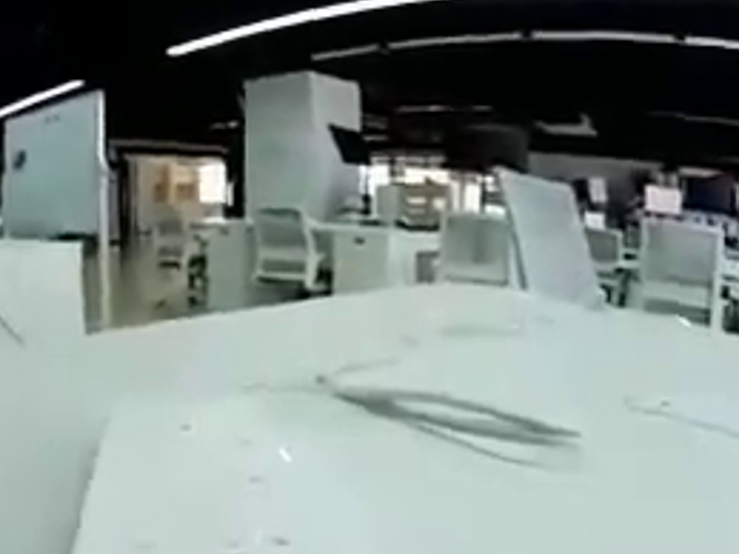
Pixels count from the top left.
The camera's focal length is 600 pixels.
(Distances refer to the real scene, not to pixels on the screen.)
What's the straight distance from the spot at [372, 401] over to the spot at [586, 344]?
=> Around 0.39 m, point to point.
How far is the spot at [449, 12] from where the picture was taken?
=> 5.12 m or so.
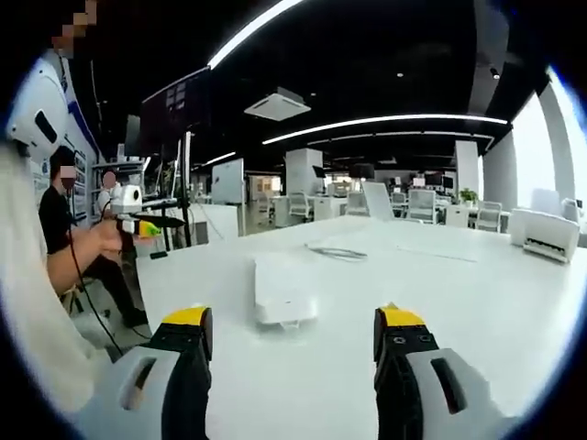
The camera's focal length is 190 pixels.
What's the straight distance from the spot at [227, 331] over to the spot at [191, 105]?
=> Around 1.03 m, point to point.
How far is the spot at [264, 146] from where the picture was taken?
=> 5.14 m or so.
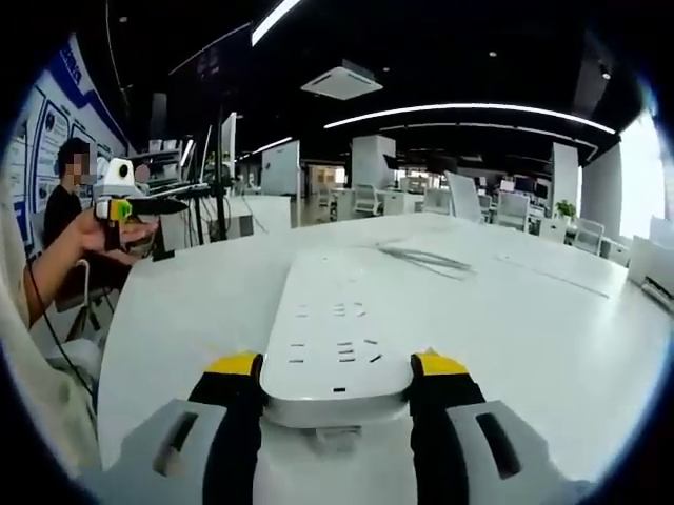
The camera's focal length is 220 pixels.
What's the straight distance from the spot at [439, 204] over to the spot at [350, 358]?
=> Around 3.69 m, point to point.
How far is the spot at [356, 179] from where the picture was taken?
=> 5.64 m or so.
